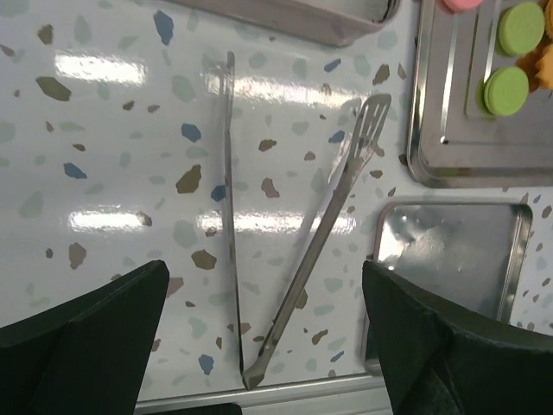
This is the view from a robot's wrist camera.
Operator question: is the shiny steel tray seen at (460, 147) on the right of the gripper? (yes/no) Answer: Yes
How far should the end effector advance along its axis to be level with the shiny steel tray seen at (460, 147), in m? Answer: 0.181
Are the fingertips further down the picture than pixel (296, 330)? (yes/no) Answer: No
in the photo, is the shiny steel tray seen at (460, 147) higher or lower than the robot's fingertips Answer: Higher
